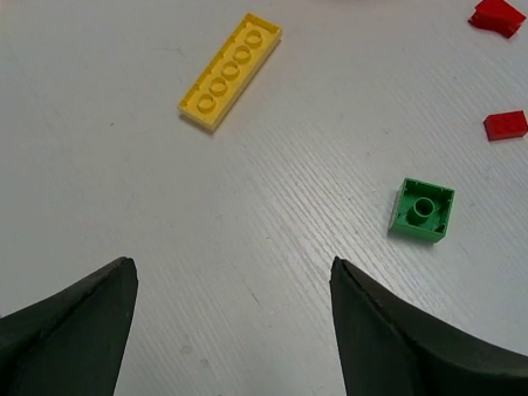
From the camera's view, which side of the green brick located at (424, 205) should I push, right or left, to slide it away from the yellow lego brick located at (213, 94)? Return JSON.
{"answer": "left"}

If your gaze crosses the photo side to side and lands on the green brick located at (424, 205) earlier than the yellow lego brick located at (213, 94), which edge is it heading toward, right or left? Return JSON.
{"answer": "left"}

